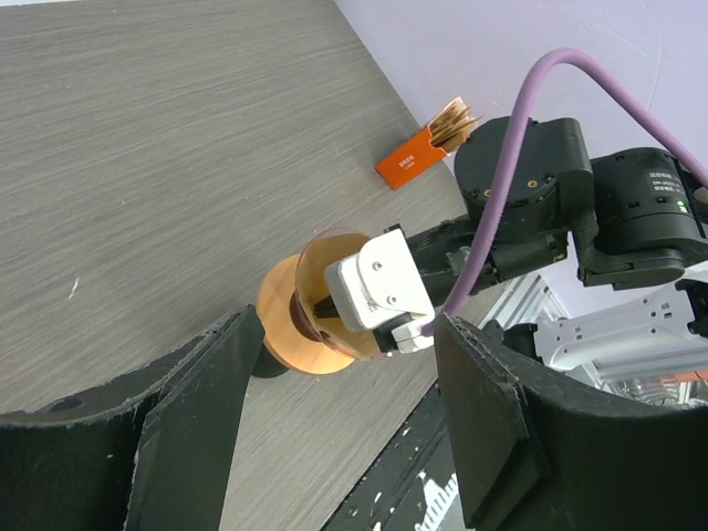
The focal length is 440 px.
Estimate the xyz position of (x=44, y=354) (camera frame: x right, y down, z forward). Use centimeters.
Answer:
(-29.4, 8.2, 40.7)

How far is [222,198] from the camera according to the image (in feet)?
1.866

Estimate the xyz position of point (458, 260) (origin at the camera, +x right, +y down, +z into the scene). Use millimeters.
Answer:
(70, -5, 294)

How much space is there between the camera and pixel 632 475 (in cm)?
5.3

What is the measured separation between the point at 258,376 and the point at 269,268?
141 mm

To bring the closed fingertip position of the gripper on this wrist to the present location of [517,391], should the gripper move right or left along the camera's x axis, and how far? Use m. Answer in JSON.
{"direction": "right", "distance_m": 0.033}

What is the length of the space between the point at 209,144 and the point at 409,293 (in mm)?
452

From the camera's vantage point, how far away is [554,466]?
6.5 centimetres

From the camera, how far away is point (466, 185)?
23.3 cm

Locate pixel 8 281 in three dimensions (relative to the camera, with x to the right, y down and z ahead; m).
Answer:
(-0.331, 0.013, 0.410)

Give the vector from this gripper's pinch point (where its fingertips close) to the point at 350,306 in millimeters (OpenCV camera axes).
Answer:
(1, 3, 86)

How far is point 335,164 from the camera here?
0.703 metres

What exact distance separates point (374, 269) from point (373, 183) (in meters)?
0.526

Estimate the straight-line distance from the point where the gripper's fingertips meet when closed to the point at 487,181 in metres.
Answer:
0.125

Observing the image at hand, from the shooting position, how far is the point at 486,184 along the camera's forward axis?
22.8cm

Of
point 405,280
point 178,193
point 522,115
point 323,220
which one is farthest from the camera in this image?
point 323,220

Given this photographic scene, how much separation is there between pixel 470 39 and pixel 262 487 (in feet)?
2.560

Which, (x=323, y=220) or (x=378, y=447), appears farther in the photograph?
(x=323, y=220)

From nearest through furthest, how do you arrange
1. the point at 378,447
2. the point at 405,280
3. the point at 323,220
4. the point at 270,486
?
1. the point at 405,280
2. the point at 270,486
3. the point at 378,447
4. the point at 323,220

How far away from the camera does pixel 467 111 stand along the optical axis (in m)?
0.708

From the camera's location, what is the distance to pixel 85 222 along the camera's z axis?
1.527ft

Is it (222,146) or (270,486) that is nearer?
(270,486)

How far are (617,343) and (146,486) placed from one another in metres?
0.559

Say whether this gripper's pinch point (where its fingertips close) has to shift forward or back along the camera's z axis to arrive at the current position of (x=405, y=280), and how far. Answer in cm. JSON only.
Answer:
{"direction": "forward", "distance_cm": 9.1}

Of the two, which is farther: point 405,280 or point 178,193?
point 178,193

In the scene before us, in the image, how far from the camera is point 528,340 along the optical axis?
0.611m

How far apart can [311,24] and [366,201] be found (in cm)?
36.1
